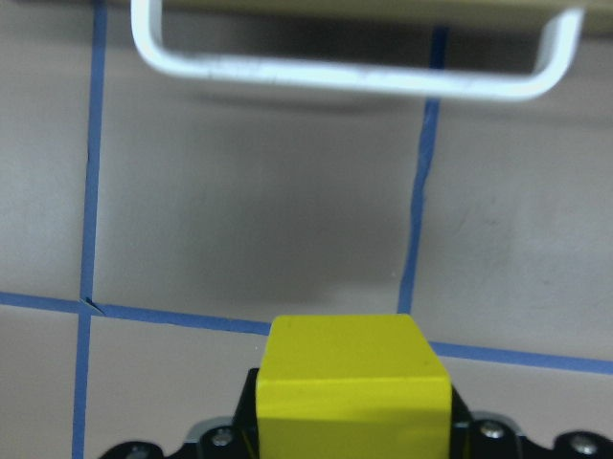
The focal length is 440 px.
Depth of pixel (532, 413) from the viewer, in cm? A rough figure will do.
35 cm

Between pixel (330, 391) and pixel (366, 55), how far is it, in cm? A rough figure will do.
28 cm

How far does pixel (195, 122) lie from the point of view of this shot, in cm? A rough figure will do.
35 cm

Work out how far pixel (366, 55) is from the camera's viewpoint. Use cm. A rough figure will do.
34 cm

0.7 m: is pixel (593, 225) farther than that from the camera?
no

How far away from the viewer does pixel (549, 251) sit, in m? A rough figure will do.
0.34 m

